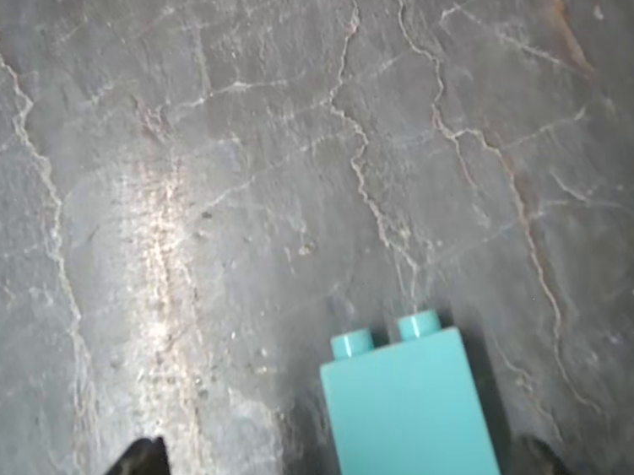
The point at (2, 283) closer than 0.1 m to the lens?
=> no
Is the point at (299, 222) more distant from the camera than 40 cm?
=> no
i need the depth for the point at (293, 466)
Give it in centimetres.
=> 14.2 cm or so.
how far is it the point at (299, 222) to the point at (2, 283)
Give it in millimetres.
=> They're about 80 mm apart.
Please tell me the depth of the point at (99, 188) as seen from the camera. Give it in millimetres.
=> 157 mm, roughly.
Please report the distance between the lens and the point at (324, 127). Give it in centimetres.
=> 15.1 cm.
